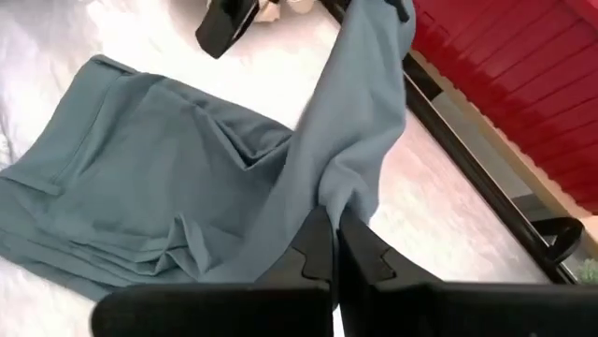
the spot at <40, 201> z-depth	30.7 centimetres
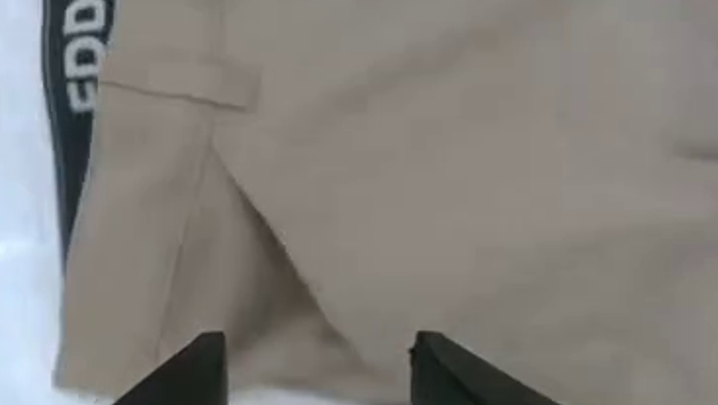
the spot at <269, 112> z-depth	26.5 centimetres
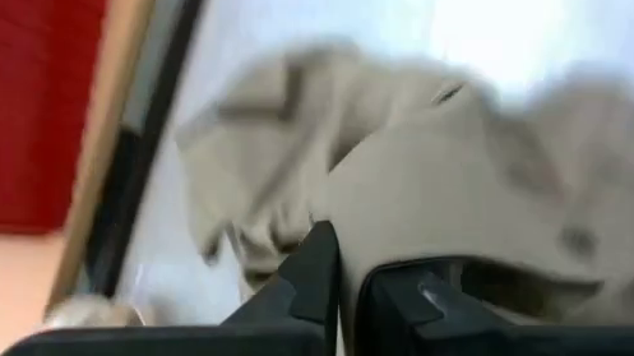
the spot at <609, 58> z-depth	27.7 centimetres
